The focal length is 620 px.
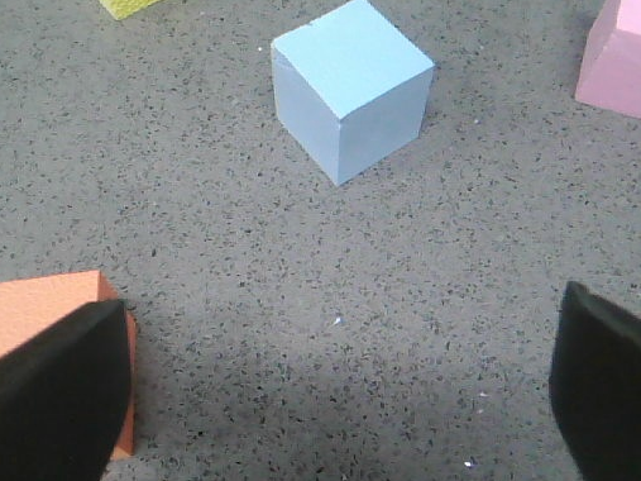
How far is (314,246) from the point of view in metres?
0.321

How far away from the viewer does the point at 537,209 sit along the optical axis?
0.331 metres

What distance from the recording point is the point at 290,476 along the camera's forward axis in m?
0.271

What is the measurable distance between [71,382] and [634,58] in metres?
0.334

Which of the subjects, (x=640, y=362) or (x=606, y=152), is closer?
(x=640, y=362)

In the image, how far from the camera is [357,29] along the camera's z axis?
0.309 m

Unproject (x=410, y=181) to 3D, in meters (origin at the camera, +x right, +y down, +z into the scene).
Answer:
(0.050, -0.032, 0.339)

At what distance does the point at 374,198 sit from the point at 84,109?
6.92 inches

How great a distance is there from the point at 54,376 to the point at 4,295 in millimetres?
179

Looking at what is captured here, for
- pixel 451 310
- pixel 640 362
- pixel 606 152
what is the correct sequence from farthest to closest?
pixel 606 152 > pixel 451 310 > pixel 640 362

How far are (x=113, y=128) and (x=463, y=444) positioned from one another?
0.248 metres

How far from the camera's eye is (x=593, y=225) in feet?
1.073

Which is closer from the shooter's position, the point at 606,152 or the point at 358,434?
the point at 358,434

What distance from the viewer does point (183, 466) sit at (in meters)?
0.273

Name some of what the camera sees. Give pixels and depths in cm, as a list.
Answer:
- orange cube (12,328): 23.5 cm

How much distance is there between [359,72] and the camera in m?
0.296

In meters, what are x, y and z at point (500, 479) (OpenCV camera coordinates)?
(0.076, 0.101, 0.271)

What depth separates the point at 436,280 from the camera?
1.024 feet
